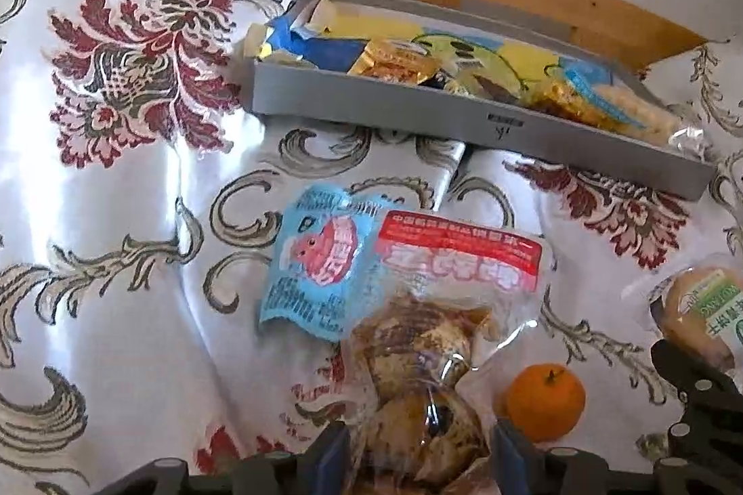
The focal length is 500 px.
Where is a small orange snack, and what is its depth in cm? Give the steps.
Position in the image: (546, 397)
Opposite edges: (518, 374), (573, 428)
Apparent span = sqrt((573 - 518)^2 + (428 - 374)^2) = 77 px
Actual span ≈ 3.6 cm
Distance = focal length * actual span / apparent span = 500 * 3.6 / 77 = 23.4 cm
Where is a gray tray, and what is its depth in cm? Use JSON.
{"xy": [282, 89], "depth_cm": 29.5}
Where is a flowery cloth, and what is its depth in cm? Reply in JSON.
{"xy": [79, 193], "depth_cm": 20.6}
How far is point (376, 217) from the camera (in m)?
0.260
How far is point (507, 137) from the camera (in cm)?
32.2
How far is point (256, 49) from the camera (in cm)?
28.2
